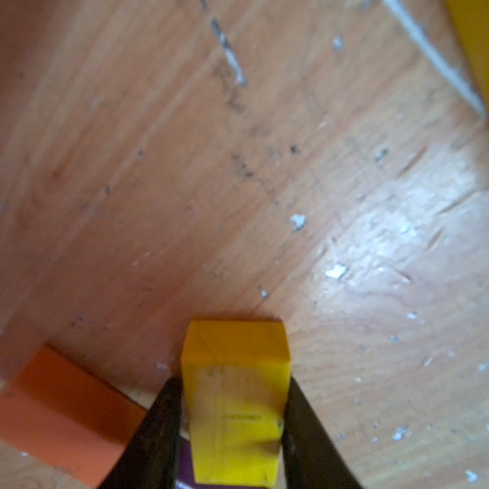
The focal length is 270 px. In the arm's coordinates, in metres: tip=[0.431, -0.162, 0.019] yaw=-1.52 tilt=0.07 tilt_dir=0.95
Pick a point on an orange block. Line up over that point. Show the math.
Orange block: at (57, 413)
Spot straight below the gripper: (229, 391)
Offset right in the image ≈ -0.051 m
Offset up in the image ≈ 0.007 m, after correcting for the viewing angle (in raw pixels, the point is below the landing spot)
Image right, in the arm's axes = (cos(yaw), sin(yaw)) = (cos(-1.52), sin(-1.52)) = (0.051, -0.999)
Image up, in the arm's axes = (-sin(yaw), cos(yaw)) = (0.999, 0.051)
Move = offset right × image right + offset up × image up = -0.051 × (0.051, -0.999) + 0.007 × (0.999, 0.051) = (0.004, 0.051) m
New position = tip + move = (0.431, -0.162) + (0.004, 0.051) = (0.435, -0.111) m
Length of the move = √(0.004² + 0.051²) = 0.051 m
Lined up before moving (within 0.02 m)? 0.051 ≥ 0.02, so no
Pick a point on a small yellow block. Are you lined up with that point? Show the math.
Small yellow block: at (236, 365)
Spot straight below the gripper: (229, 391)
Offset right in the image ≈ 0.003 m
Offset up in the image ≈ 0.028 m
Image right, in the arm's axes = (cos(yaw), sin(yaw)) = (cos(-1.52), sin(-1.52)) = (0.051, -0.999)
Image up, in the arm's axes = (-sin(yaw), cos(yaw)) = (0.999, 0.051)
Move = offset right × image right + offset up × image up = 0.003 × (0.051, -0.999) + 0.028 × (0.999, 0.051) = (0.028, -0.002) m
New position = tip + move = (0.431, -0.162) + (0.028, -0.002) = (0.459, -0.164) m
Length of the move = √(0.028² + (-0.002)²) = 0.028 m
Lined up (within 0.02 m)? 0.028 ≥ 0.02, so no
